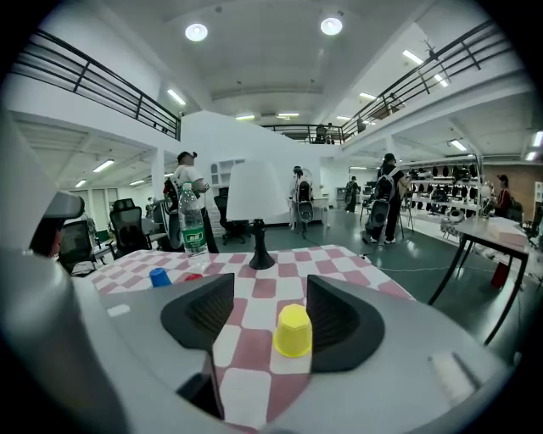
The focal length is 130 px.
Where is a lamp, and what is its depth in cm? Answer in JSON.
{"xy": [257, 197], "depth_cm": 33.7}
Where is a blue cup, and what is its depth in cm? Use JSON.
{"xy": [159, 276], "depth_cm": 26.1}
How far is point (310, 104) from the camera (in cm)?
476.2
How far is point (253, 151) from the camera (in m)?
2.848
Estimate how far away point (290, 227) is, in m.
3.077
